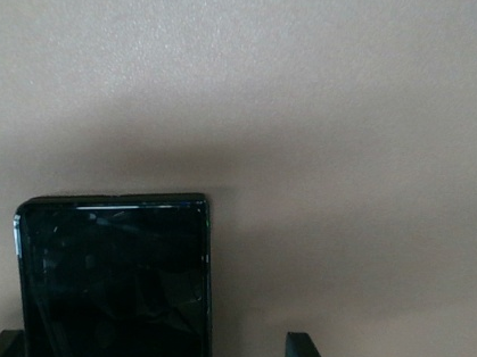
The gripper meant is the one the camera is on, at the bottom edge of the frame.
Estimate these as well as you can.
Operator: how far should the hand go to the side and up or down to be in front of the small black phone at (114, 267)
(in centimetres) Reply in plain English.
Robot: 1.4 centimetres to the left and 3.2 centimetres up in the gripper's frame.
